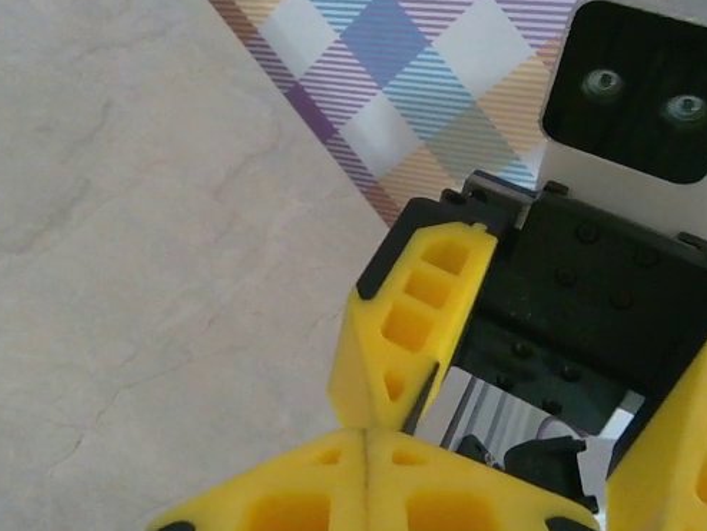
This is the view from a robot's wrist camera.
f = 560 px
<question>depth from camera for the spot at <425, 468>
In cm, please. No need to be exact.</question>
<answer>8 cm</answer>
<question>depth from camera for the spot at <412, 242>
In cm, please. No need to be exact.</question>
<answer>14 cm</answer>
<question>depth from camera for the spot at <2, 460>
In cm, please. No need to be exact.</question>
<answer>33 cm</answer>
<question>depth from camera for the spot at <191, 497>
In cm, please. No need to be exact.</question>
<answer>39 cm</answer>
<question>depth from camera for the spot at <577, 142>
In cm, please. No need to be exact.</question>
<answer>14 cm</answer>
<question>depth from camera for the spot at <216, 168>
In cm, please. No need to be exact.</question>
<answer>56 cm</answer>
